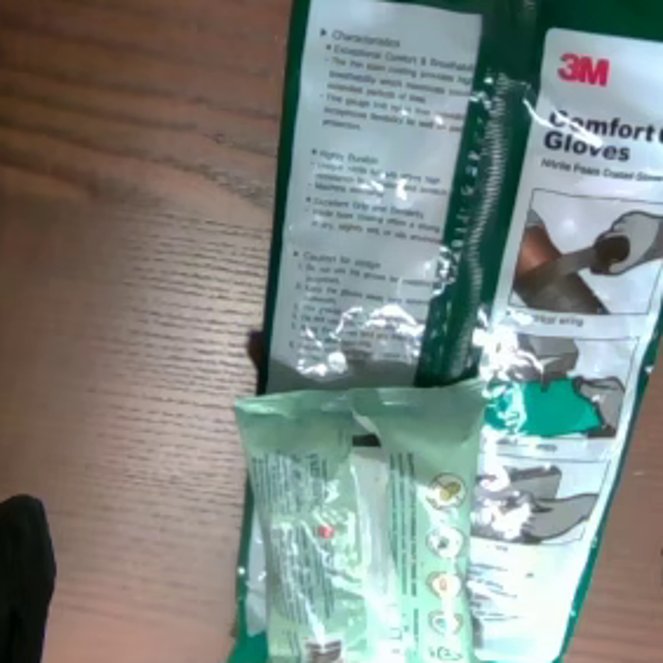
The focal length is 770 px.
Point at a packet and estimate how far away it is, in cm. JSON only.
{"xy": [360, 454], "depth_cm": 24.9}
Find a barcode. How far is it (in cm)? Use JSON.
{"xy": [325, 654], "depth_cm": 27.6}
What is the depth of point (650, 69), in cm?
22.8
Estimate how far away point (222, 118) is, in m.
0.242
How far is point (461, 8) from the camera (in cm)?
22.3
